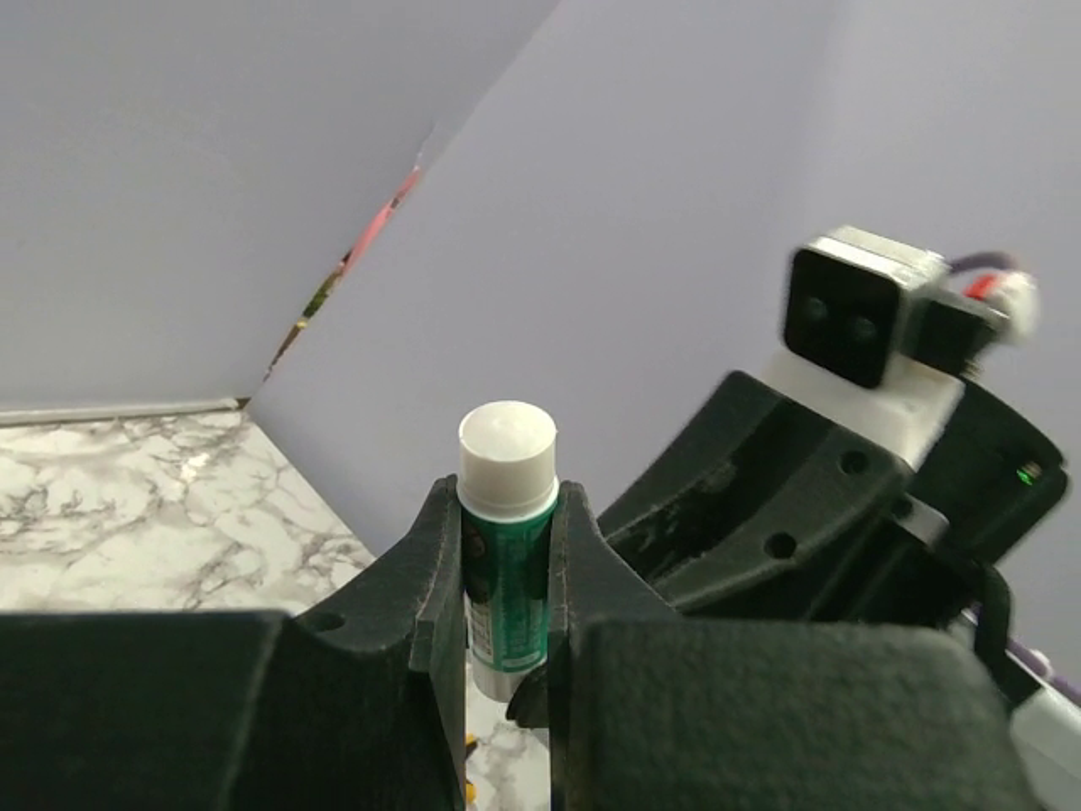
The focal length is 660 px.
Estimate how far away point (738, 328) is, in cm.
73.2
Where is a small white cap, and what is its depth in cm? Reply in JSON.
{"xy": [509, 482], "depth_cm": 11.6}
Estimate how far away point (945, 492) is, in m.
0.24
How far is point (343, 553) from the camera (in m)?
0.81
